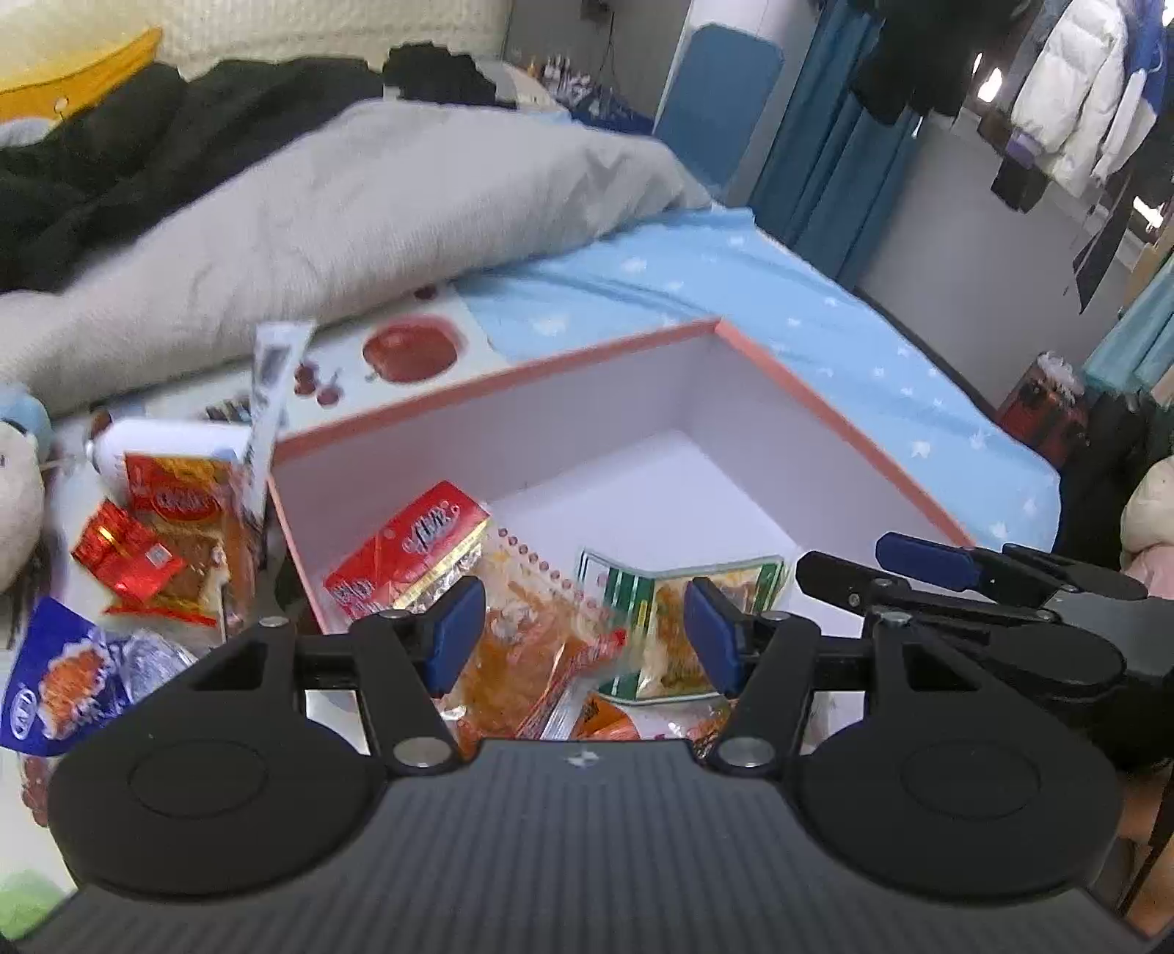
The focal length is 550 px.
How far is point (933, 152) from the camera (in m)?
1.61
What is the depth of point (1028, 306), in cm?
154.6
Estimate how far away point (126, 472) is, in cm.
26.1
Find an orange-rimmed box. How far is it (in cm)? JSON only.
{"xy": [670, 448], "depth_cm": 44.1}
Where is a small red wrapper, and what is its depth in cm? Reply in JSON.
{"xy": [124, 555], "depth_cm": 25.3}
